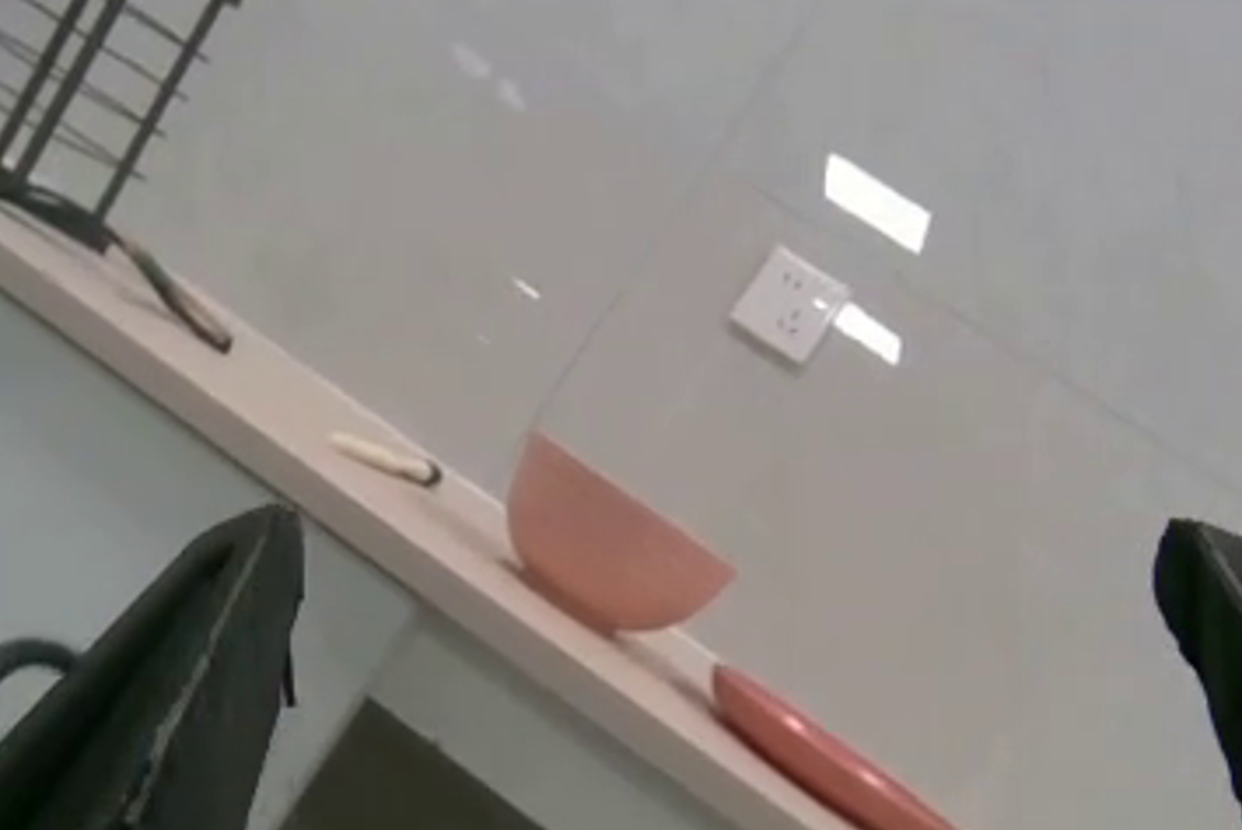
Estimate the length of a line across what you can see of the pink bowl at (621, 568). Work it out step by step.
Actual size ≈ 12.0 cm
Edge pixels: (513, 495), (690, 615)
Size in the image = sqrt((690 - 513)^2 + (615 - 495)^2) = 214 px
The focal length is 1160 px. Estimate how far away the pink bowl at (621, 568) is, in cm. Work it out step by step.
Distance = focal length * actual size / size in the image = 1160 * 12.0 / 214 = 65.0 cm
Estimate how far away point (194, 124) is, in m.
1.189
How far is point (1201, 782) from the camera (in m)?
1.008
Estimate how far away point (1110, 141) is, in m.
1.038
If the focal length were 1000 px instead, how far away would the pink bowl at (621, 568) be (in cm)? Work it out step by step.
Distance = focal length * actual size / size in the image = 1000 * 12.0 / 214 = 56.1 cm
